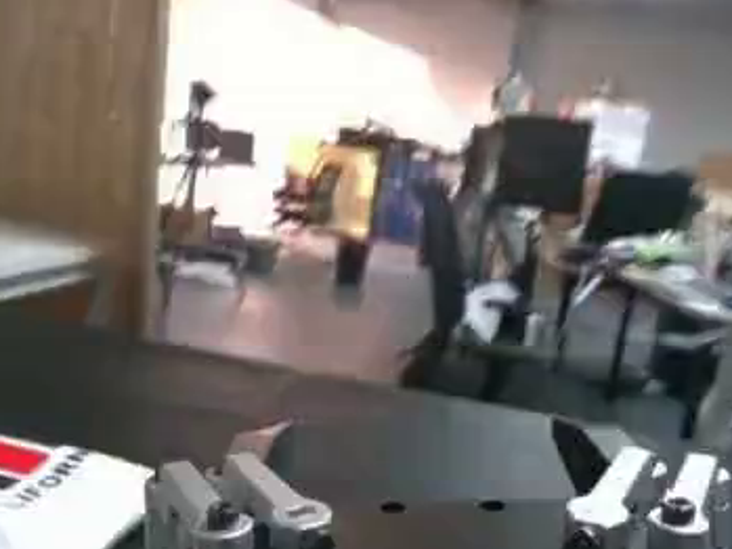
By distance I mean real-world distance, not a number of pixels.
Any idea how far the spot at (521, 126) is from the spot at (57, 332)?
2.16 meters
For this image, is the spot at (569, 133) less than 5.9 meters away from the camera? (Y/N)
Y
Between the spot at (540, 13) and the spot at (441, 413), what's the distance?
5.15 meters
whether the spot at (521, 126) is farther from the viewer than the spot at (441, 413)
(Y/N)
Y
